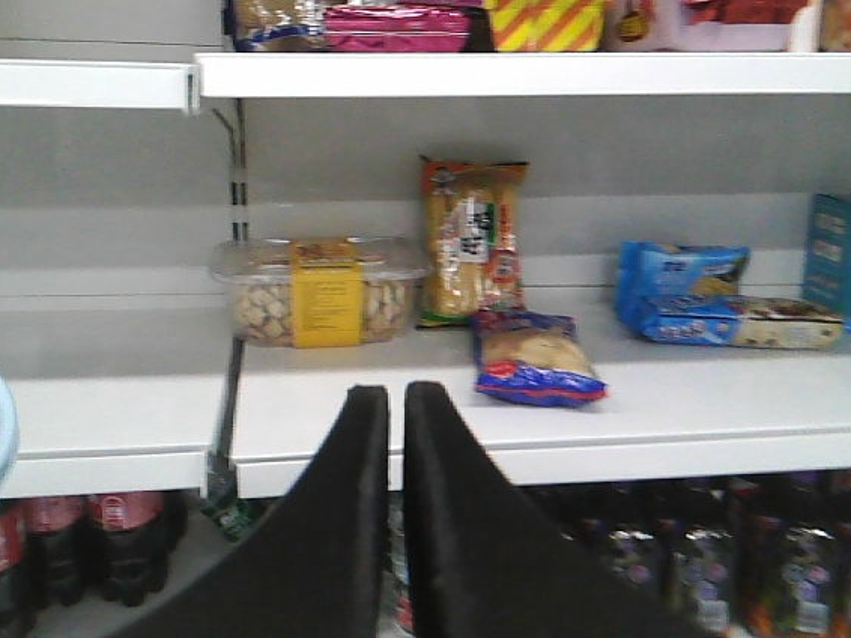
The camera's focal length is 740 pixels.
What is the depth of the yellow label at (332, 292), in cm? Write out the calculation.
True size: about 7.1 cm
Edge pixels: (292, 294), (361, 291)
Size in pixels = sqrt((361 - 292)^2 + (294 - 291)^2) = 69 px
Distance from the camera = focal length * true size / size in pixels = 740 * 7.1 / 69 = 76.1 cm
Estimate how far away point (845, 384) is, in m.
0.733
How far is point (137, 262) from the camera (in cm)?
90.5
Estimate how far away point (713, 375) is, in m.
0.752
